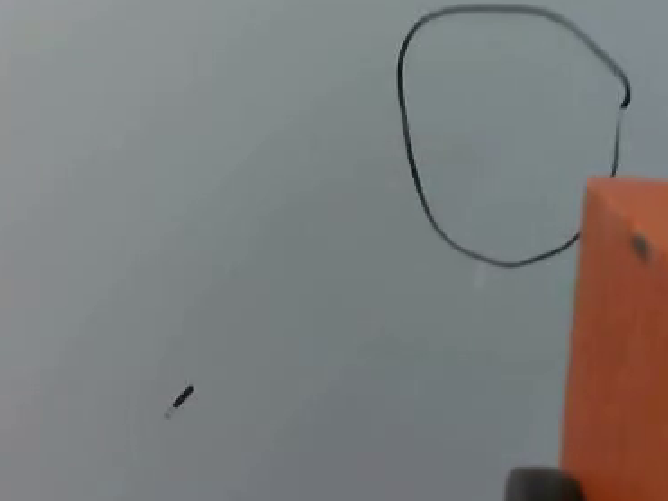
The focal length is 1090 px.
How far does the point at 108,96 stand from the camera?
40.7 centimetres

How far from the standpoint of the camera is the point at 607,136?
40.8cm

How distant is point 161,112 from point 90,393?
0.105 meters

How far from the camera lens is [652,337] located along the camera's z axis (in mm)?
87

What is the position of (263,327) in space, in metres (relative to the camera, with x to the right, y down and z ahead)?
(-0.025, 0.027, 0.386)

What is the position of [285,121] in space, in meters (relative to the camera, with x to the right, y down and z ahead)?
(-0.018, -0.048, 0.406)

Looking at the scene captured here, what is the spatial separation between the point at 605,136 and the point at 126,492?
214 mm

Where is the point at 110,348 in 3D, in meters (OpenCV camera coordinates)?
(-0.077, 0.034, 0.383)

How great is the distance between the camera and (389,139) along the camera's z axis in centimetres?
40.5

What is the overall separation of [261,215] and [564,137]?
11.6cm

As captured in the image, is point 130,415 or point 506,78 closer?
point 130,415

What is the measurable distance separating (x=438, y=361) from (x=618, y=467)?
0.290 m

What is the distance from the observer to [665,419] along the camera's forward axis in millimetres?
81

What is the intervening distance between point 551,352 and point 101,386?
0.515 ft

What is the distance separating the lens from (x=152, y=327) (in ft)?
1.262

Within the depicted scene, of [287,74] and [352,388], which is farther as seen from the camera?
[287,74]

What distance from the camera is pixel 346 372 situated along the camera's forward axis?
38.3 cm

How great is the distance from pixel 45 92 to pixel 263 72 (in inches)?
3.12

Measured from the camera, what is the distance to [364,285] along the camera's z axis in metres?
0.391

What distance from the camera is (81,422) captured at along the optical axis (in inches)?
14.80
